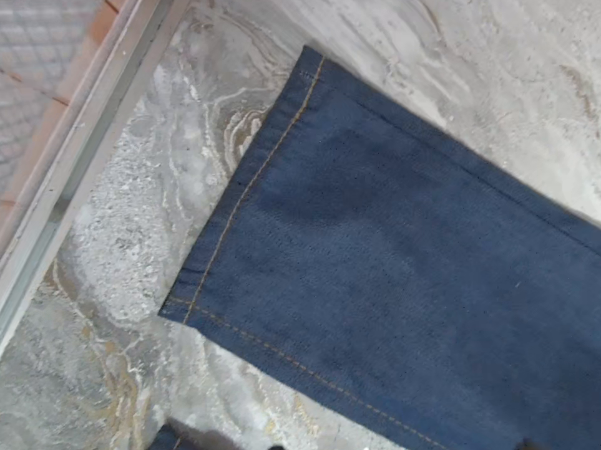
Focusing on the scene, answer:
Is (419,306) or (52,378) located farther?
(52,378)

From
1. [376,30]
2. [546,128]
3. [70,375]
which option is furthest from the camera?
[70,375]

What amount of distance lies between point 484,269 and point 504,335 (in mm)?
37

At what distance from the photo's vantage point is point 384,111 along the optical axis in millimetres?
241

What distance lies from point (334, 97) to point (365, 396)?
0.161 meters

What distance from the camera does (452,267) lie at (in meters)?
0.228

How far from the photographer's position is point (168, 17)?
27.1cm

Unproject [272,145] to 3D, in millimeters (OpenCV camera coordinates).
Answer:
(-13, -43, 253)

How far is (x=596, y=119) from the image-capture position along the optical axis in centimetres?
21.7

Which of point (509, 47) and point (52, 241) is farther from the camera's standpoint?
point (52, 241)

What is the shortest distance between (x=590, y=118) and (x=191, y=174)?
9.31 inches

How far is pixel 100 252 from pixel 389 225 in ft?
0.530

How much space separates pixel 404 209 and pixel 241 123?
0.345 feet

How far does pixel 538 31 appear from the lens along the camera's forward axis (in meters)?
0.227

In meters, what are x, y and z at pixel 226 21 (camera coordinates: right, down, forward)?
(-0.039, -0.111, 0.263)

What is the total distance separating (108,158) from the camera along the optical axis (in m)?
0.271

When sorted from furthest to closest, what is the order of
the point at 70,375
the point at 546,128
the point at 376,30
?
the point at 70,375 → the point at 376,30 → the point at 546,128

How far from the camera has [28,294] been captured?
0.274 metres

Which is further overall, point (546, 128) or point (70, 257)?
point (70, 257)

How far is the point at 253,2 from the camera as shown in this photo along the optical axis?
0.261 m

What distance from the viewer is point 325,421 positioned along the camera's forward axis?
238 mm

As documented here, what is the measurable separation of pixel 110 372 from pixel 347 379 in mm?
130

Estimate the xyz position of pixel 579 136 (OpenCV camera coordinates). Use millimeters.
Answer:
(165, -49, 219)
